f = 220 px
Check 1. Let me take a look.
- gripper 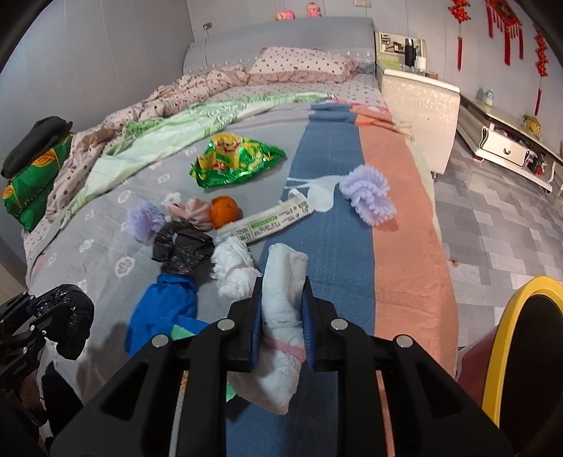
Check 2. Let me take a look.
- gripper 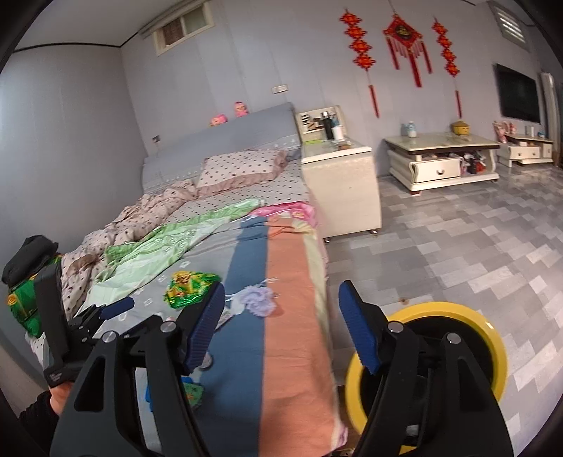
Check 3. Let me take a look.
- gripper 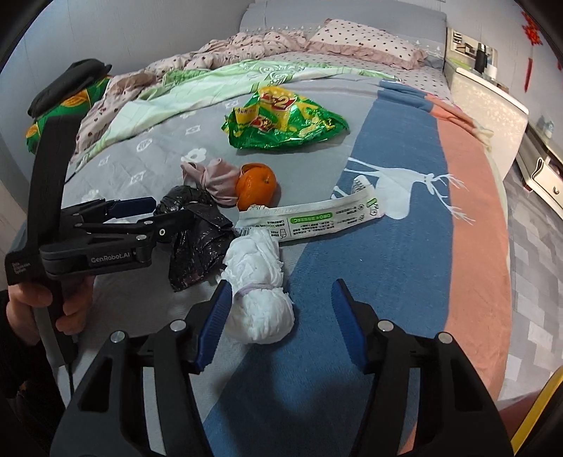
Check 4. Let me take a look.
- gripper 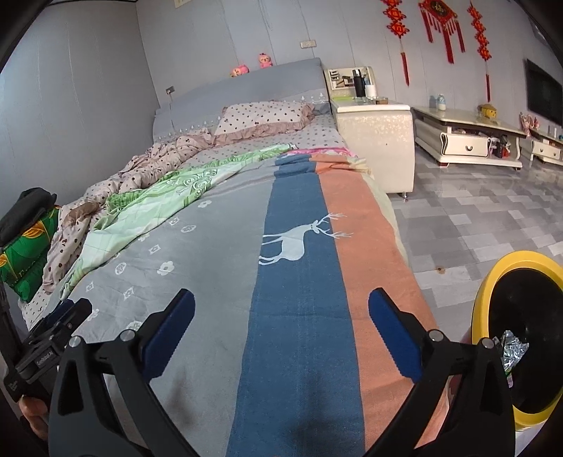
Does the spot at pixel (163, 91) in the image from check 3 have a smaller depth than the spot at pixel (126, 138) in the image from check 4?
Yes

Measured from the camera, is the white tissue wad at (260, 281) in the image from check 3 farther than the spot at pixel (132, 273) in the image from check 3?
No

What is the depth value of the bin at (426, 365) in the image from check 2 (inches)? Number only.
2.3

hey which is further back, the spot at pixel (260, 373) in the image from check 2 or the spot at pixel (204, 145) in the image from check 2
spot at pixel (204, 145) in the image from check 2

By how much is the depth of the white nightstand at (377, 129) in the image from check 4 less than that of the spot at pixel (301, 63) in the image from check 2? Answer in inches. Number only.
30.4

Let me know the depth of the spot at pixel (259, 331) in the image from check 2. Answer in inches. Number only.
15.9

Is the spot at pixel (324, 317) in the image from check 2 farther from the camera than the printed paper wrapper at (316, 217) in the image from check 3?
Yes

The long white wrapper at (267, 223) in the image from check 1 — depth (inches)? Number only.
10.4

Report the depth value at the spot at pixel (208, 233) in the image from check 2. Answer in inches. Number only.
36.8

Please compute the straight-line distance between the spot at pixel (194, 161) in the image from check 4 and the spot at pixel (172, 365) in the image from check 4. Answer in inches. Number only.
55.5

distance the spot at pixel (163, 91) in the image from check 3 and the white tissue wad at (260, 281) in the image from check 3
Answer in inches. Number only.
33.0

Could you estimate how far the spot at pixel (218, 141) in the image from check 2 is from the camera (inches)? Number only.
81.4

